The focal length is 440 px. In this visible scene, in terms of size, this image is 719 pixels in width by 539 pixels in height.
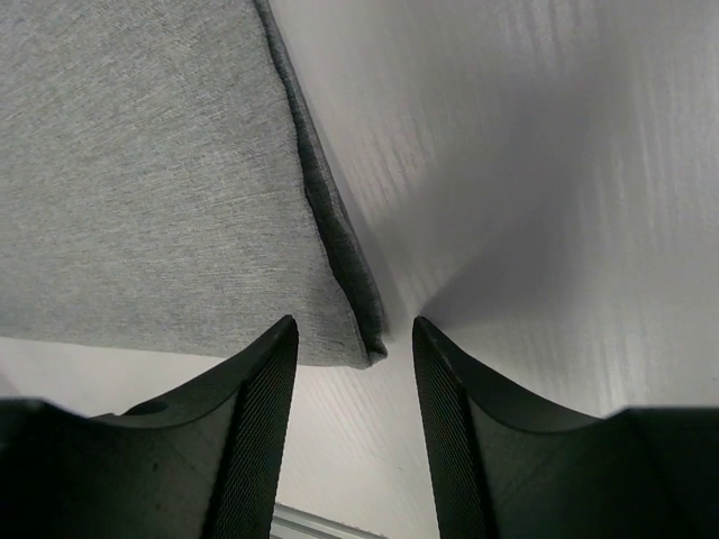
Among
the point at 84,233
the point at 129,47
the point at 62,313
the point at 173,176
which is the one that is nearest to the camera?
the point at 129,47

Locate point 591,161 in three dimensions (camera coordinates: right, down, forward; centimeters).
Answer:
(5.1, -2.4, 9.6)

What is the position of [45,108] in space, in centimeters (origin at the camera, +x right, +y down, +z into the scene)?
(-13.2, -6.7, 18.2)

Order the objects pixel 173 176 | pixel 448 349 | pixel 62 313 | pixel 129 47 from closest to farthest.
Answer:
pixel 448 349 < pixel 129 47 < pixel 173 176 < pixel 62 313

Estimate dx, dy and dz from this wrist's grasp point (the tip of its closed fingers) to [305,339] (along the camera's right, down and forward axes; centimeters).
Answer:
(-2.0, 1.0, 2.6)

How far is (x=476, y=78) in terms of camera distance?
0.10 metres

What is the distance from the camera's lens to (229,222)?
163 mm

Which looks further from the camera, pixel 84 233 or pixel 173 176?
pixel 84 233

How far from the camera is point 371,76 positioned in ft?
0.36

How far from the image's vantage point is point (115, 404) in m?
0.35

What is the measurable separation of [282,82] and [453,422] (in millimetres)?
98

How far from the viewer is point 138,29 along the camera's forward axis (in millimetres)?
136

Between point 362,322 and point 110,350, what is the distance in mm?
214

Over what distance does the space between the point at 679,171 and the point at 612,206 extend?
0.55 inches

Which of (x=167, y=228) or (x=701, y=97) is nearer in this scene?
(x=701, y=97)

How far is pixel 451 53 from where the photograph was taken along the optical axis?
0.10m

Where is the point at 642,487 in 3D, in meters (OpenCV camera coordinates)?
(0.021, 0.016, 0.032)

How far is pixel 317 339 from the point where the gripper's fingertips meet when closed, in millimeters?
28

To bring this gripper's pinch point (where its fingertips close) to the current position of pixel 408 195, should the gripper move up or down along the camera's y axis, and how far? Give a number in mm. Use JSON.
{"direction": "up", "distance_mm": 38}

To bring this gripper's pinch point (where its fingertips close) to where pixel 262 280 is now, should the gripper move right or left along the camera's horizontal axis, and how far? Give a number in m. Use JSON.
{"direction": "left", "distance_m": 0.036}

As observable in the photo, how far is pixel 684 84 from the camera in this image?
82mm

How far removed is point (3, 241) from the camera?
27.9 cm

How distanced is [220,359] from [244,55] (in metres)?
0.15

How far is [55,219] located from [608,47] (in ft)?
0.84

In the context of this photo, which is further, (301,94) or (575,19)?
(301,94)

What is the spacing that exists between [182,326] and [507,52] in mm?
194

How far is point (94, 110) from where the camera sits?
6.59 inches
